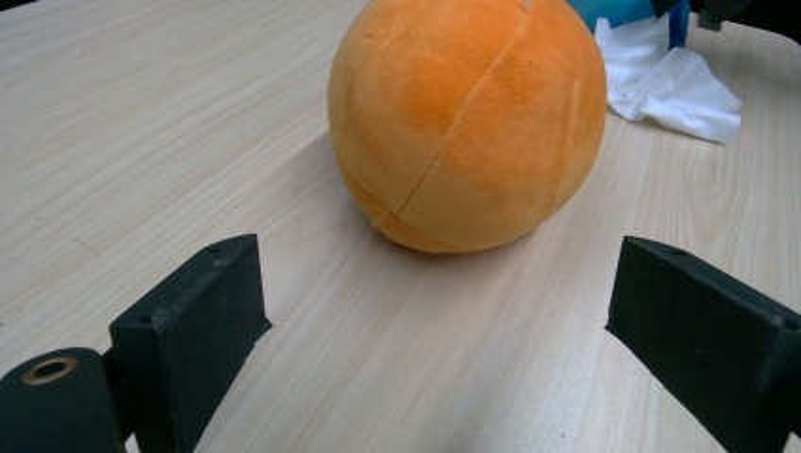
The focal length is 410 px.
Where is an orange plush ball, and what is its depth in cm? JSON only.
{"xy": [467, 117], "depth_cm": 13.8}
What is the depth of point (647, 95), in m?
0.292
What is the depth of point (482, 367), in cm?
16.6
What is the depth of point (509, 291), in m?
0.190
